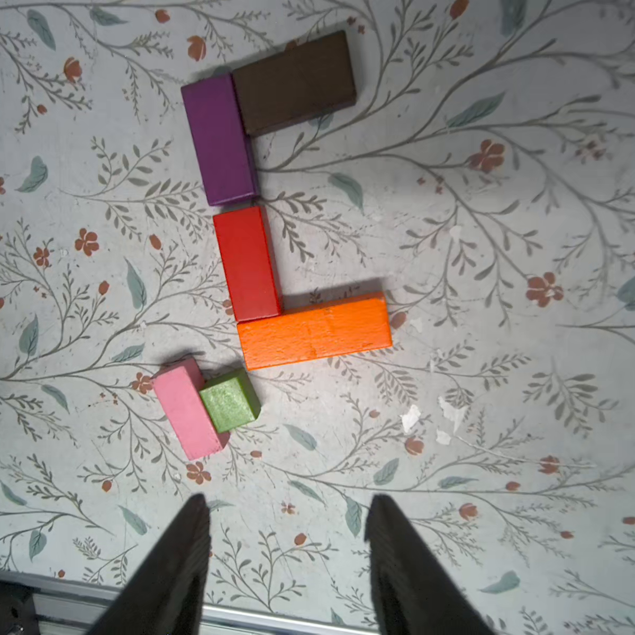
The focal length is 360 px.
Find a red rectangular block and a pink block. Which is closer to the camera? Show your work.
Red rectangular block: at (241, 228), depth ≈ 20.3 cm
Pink block: at (177, 382), depth ≈ 23.0 cm
Comparison: 20.3 < 23.0
Closer to the camera: red rectangular block
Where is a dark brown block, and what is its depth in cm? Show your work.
Location: (293, 87)
Endpoints: (239, 104), (351, 66)
Span in the image = √((351 − 239)² + (104 − 66)²) = 118 px
Real span ≈ 5.9 cm
Depth = focal length × real span ÷ span in the image = 360 × 5.9 ÷ 118 = 18.0 cm
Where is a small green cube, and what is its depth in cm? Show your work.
Location: (230, 400)
Endpoints: (219, 376), (241, 425)
Span in the image = √((241 − 219)² + (425 − 376)²) = 54 px
Real span ≈ 3.3 cm
Depth = focal length × real span ÷ span in the image = 360 × 3.3 ÷ 54 = 22.0 cm
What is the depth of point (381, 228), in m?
0.205
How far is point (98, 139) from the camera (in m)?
0.218
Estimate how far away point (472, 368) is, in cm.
21.5
